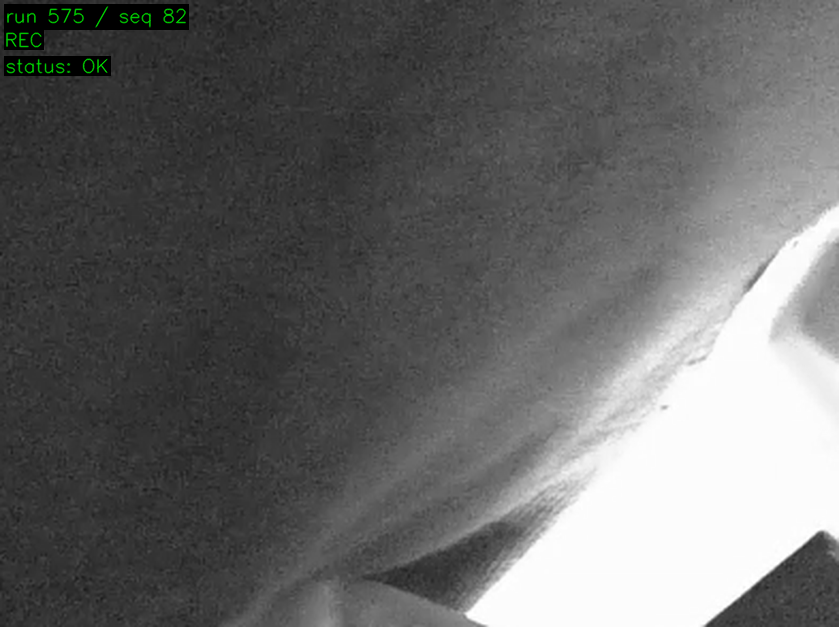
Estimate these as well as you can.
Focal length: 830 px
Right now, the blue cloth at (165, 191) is 0.062 meters from the gripper tips.
